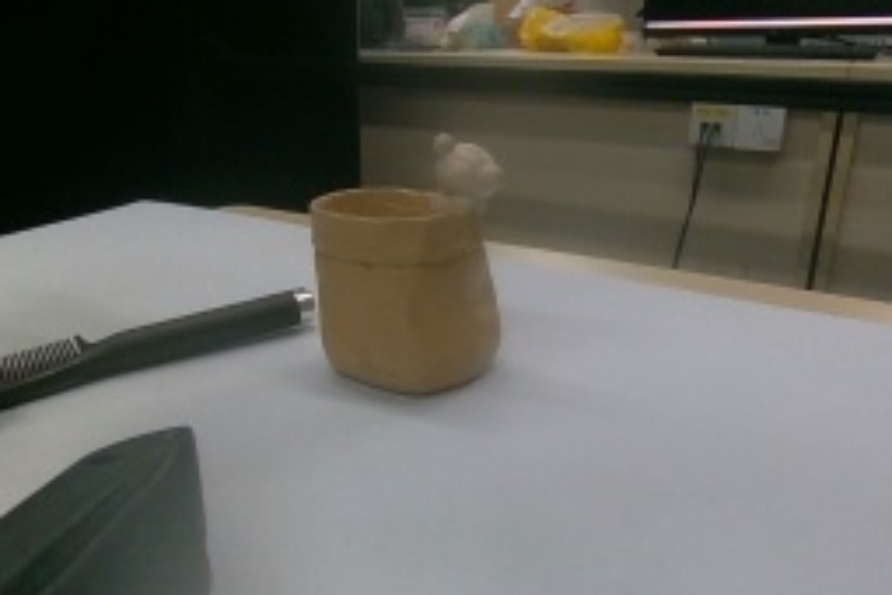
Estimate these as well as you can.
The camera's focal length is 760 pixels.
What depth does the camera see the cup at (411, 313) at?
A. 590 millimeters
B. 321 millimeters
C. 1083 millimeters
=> B. 321 millimeters
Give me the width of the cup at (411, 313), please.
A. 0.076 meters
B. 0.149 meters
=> A. 0.076 meters
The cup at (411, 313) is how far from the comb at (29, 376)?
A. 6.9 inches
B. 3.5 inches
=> A. 6.9 inches
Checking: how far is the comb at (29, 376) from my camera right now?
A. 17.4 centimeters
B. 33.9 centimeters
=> B. 33.9 centimeters
